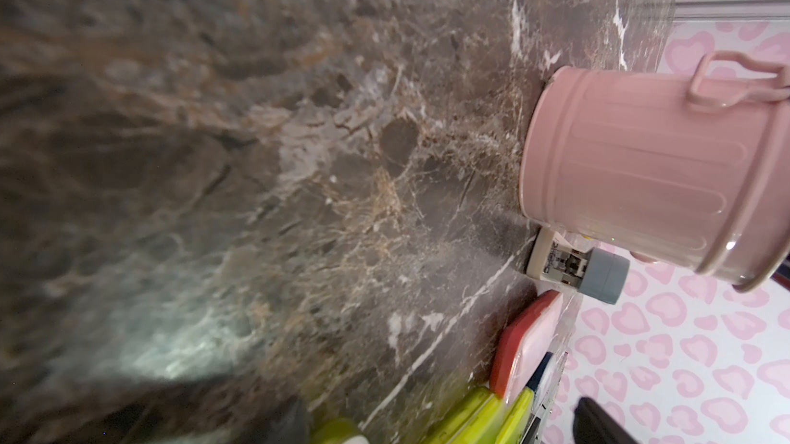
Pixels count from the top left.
Q1. The pink metal bucket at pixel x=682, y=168 — how much sideways and how much up or down to line up?
A1. Right 106 millimetres, up 47 millimetres.

Q2. Robot self-check: advance 100 millimetres in gripper direction; still short of the pink metal bucket?
A2. No.

